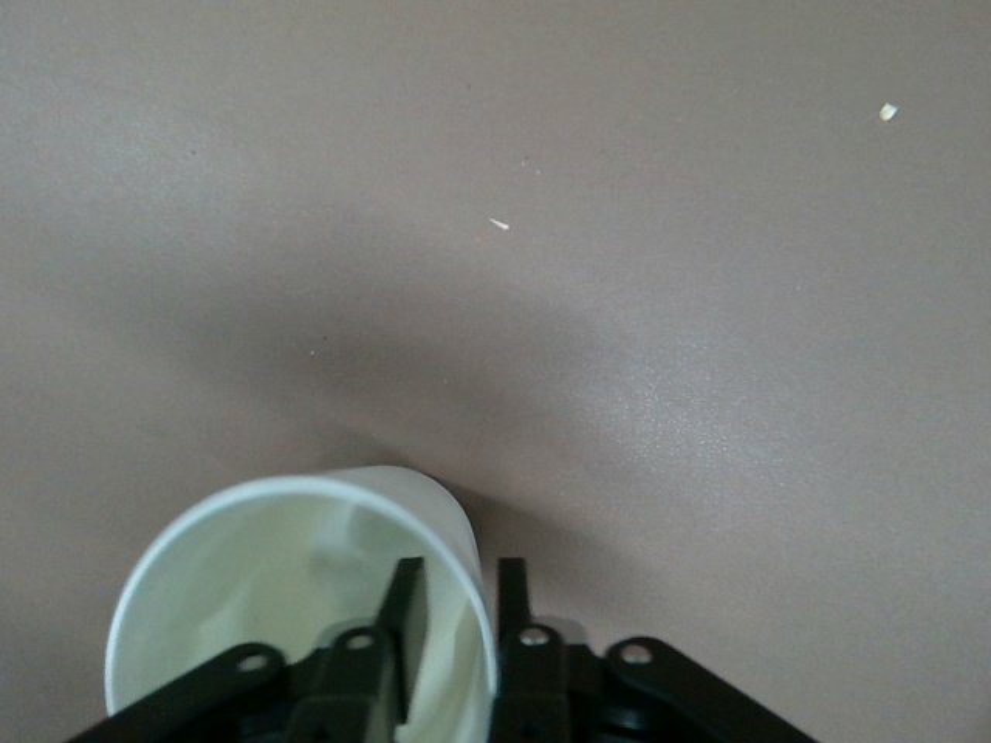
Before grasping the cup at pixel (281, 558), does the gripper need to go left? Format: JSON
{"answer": true}
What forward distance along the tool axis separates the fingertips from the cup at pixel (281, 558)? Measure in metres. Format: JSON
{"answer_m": 0.008}
